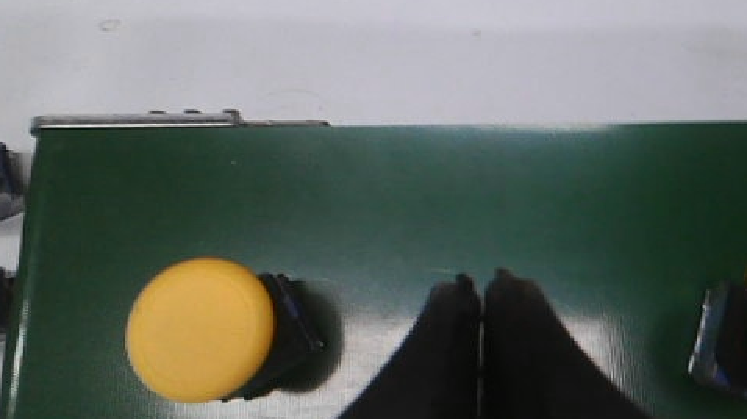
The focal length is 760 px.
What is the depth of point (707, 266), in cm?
28.2
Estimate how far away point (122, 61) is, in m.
0.37
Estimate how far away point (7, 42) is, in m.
0.37
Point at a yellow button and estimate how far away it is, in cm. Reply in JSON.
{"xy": [202, 324], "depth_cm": 20.6}
